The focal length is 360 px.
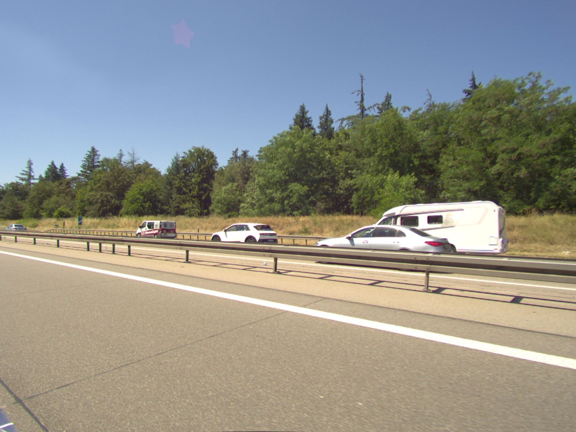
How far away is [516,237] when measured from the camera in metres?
9.85

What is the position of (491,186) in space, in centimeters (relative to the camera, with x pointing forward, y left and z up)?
(3402, -1839, 257)

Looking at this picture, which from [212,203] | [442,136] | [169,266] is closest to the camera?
[169,266]

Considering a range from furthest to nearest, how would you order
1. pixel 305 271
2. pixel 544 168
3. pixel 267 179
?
pixel 267 179, pixel 544 168, pixel 305 271

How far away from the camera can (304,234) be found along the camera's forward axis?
19.0 metres

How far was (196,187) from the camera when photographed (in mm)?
73519

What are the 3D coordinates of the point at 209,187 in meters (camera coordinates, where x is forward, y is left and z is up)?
(76.01, 16.90, 6.03)

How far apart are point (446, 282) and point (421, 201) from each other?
25.9 meters

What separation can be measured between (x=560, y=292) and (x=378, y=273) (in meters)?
4.04

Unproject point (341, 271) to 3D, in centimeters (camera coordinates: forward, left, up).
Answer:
(1079, -158, -161)

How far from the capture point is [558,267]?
5974mm

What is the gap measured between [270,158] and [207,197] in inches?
975

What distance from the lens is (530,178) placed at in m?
31.6

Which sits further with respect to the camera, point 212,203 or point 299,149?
point 212,203

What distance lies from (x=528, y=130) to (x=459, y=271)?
3046 cm

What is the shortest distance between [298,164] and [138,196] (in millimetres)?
46227

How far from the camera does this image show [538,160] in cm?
3016

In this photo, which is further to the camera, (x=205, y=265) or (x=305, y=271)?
(x=205, y=265)

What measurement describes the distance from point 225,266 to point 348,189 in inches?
1339

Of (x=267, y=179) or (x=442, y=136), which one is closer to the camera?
(x=442, y=136)

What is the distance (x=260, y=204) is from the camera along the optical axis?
51.3 m

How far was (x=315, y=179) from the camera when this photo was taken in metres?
44.5

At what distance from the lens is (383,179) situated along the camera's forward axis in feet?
129
